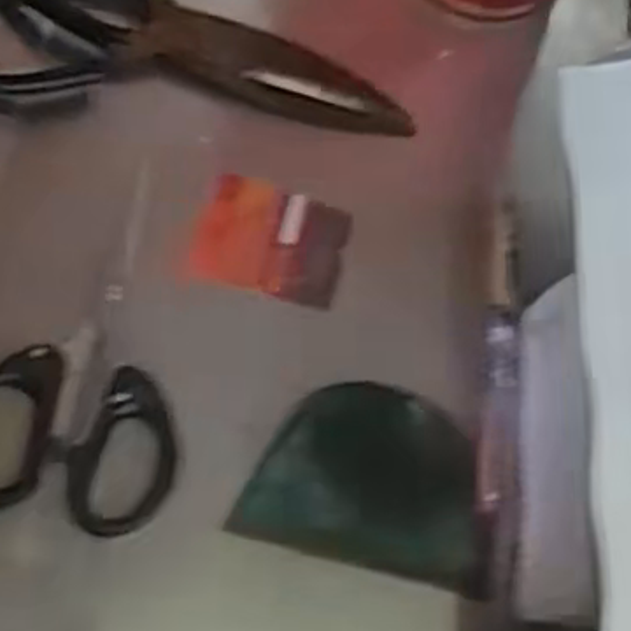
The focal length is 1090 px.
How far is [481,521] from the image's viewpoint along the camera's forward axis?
1.184ft

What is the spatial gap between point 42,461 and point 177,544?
1.94 inches

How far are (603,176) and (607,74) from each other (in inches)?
1.38

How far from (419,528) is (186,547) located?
75mm

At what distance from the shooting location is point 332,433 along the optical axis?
36.3 cm

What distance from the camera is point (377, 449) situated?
1.195 ft

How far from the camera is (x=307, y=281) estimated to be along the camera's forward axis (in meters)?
0.388

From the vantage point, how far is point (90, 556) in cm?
33.8

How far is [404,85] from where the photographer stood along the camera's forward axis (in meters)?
0.445

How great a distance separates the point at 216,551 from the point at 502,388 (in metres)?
0.113

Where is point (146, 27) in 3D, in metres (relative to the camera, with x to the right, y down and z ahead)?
(-0.063, -0.108, 0.401)

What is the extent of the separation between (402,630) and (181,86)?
20.5 centimetres

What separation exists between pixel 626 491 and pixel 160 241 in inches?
6.68

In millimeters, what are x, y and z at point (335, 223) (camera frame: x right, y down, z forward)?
(7, -33, 393)

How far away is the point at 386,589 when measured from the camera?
0.359m

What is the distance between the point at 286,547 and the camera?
1.162 ft

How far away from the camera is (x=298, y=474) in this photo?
1.173 feet

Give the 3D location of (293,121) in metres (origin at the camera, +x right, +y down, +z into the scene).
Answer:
(-0.008, -0.073, 0.410)
